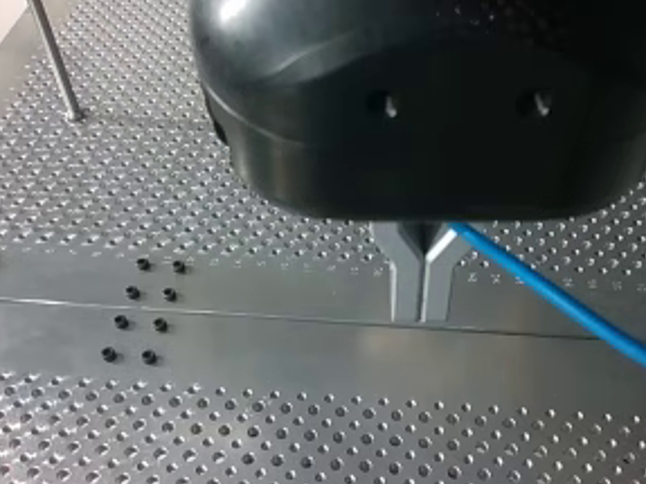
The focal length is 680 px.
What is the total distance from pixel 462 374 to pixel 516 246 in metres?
0.144

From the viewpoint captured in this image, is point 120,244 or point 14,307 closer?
point 14,307

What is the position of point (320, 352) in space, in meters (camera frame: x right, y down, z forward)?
(-0.002, 0.084, 0.521)

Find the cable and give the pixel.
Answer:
(608, 327)

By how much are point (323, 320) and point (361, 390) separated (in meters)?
0.071

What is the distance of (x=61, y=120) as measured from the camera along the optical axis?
2.379 ft

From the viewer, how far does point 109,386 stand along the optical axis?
51.1 cm

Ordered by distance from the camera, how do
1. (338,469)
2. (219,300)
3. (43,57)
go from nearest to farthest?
(338,469), (219,300), (43,57)

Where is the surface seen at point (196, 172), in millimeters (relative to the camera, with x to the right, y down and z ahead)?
(-120, -66, 666)

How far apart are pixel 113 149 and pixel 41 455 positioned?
322mm

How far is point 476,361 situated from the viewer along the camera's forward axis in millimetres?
510

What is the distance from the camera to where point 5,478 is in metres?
0.463

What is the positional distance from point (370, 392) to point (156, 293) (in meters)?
0.195

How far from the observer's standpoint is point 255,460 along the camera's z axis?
46.3 cm

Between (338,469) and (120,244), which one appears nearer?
(338,469)

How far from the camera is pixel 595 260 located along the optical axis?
1.885ft

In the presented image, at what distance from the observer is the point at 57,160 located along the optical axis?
68.1 cm

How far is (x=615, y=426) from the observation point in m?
0.469
